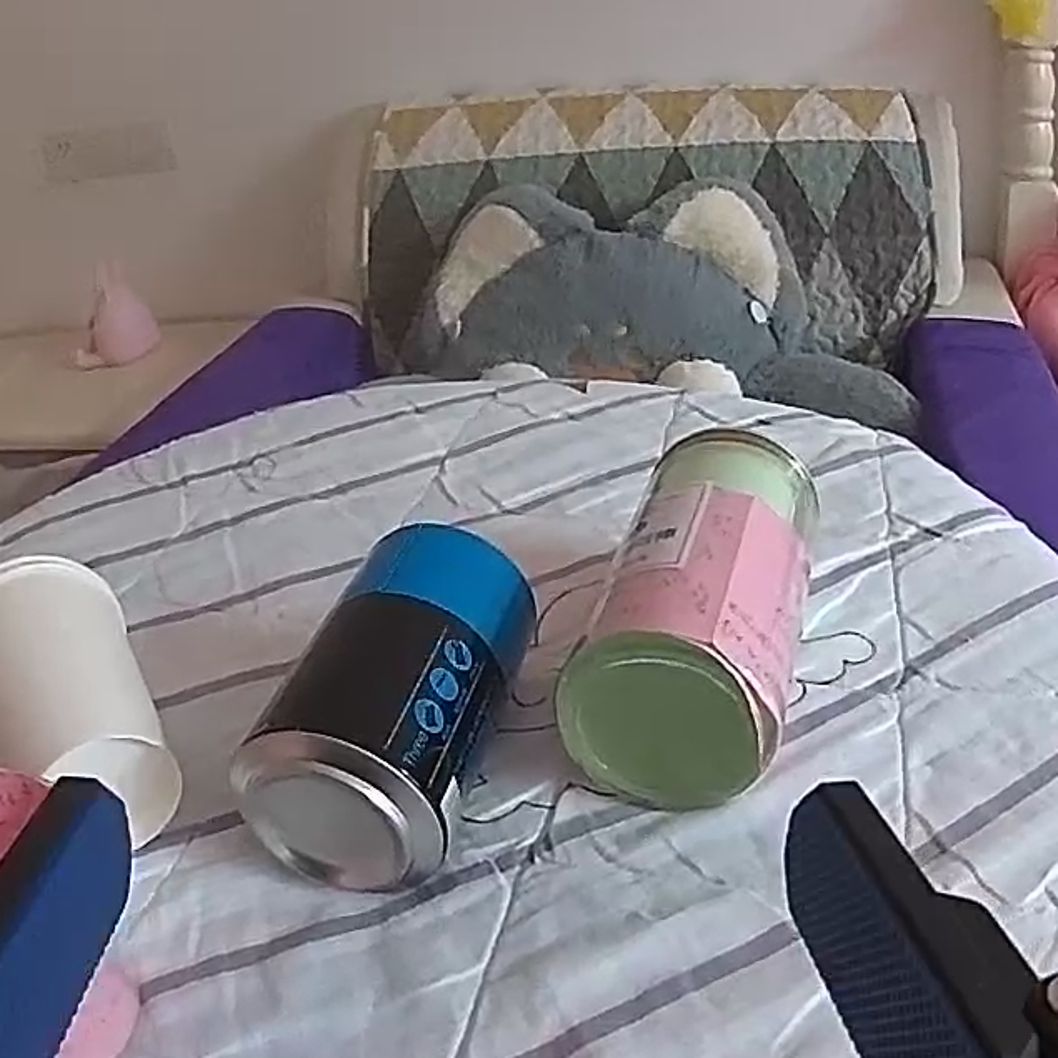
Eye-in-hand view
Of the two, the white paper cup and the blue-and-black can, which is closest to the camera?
the blue-and-black can
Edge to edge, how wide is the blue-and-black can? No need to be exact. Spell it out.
six centimetres
